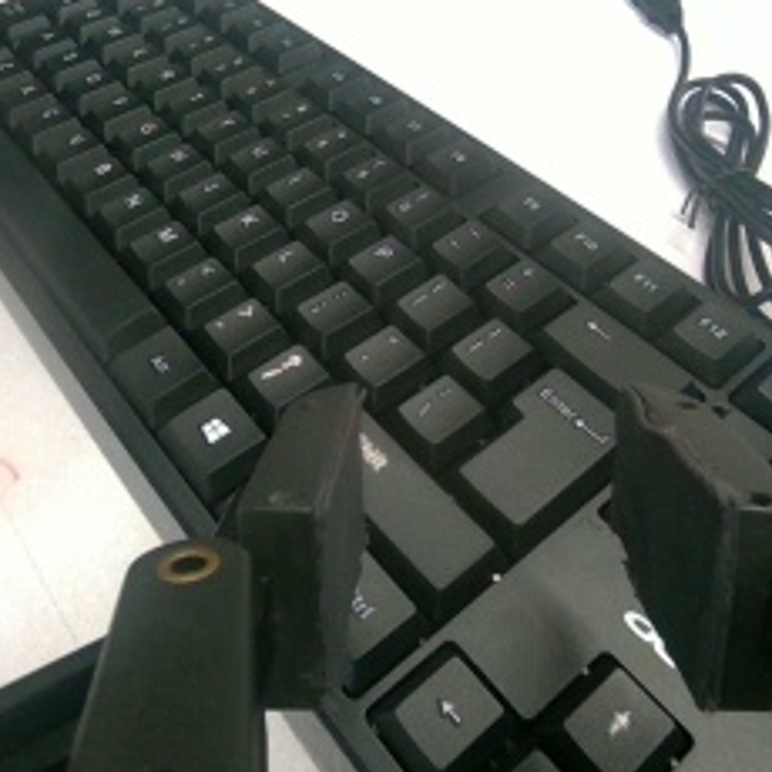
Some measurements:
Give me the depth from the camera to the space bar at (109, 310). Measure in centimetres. I'd estimate 17.2 cm.
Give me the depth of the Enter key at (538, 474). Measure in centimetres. I'd estimate 14.1 cm.
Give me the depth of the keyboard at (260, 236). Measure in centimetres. I'd estimate 18.4 cm.
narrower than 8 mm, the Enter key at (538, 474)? nope
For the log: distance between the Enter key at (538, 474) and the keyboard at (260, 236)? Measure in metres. Roughly 0.094 m in a straight line.
